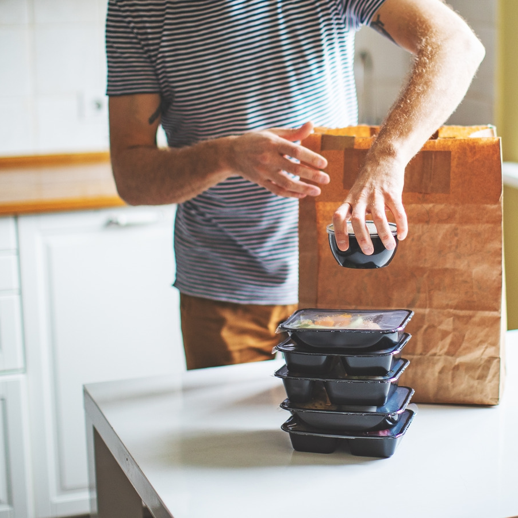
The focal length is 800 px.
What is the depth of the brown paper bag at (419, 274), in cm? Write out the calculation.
Edges: (440, 127), (440, 402)
Real size ≈ 35.3 cm
Size in the image = 402 − 127 = 275 px
Distance from the camera = focal length × real size / size in the image = 800 × 35.3 / 275 = 102.7 cm
